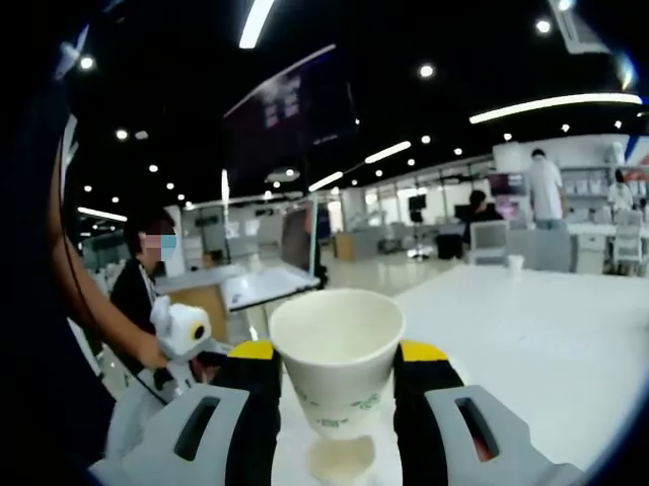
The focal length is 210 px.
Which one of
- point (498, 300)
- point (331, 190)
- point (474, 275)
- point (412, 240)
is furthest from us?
point (331, 190)

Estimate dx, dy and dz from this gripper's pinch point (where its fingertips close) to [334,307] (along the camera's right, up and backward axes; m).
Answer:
(-0.012, 0.018, -0.001)

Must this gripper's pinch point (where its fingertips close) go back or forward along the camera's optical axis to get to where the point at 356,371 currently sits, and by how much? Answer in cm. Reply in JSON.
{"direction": "back", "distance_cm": 5.2}

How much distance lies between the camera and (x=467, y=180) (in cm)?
477.5

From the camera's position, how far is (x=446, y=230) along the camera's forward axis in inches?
171.17

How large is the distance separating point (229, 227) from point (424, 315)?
20.612ft

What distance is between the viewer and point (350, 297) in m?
0.126

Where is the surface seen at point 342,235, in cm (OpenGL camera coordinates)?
(19.8, 29.6, -571.5)

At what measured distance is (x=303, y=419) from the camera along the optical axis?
0.270 metres

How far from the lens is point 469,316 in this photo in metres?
0.517

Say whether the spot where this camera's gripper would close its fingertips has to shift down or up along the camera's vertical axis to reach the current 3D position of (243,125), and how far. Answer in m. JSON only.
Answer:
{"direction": "up", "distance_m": 0.525}

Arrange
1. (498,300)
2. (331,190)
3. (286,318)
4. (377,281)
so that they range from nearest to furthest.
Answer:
1. (286,318)
2. (498,300)
3. (377,281)
4. (331,190)

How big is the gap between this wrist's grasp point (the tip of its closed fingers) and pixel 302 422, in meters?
0.280

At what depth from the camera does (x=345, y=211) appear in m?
6.170

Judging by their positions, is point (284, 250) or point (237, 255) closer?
point (284, 250)

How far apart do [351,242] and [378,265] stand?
3.406 feet

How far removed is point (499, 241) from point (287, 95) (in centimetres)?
217.5

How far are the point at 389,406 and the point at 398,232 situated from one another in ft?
18.976

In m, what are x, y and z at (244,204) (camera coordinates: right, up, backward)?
(-2.697, 1.278, -5.964)

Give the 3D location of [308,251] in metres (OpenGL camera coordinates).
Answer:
(-0.074, -0.014, -0.605)

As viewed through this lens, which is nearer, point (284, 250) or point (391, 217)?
point (284, 250)

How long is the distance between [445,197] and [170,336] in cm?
620.1

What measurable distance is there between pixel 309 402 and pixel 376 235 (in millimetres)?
5765

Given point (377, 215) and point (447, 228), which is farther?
point (377, 215)

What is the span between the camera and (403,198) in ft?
18.837

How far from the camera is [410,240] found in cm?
562.6

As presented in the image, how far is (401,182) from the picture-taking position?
18.925 ft
